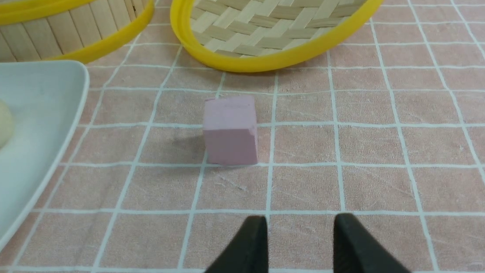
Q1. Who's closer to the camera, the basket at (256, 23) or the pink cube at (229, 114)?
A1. The pink cube

